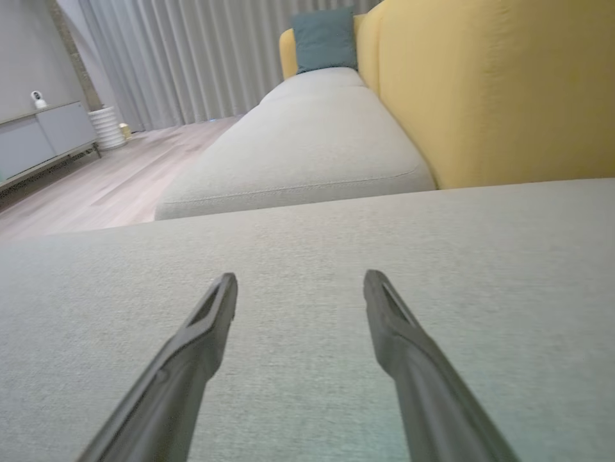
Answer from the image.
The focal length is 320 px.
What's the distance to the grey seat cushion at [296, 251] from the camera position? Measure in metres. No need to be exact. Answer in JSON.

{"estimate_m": 0.29}

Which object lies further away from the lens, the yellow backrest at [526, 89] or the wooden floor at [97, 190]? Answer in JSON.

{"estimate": "wooden floor"}

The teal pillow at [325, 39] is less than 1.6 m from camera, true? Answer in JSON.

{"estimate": false}

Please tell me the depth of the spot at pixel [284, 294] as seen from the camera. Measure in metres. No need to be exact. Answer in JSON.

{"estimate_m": 0.24}

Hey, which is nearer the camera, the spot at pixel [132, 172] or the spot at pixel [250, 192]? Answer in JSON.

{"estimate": "spot at pixel [250, 192]"}

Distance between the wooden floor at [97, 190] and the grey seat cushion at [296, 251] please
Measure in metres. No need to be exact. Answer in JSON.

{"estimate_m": 2.18}

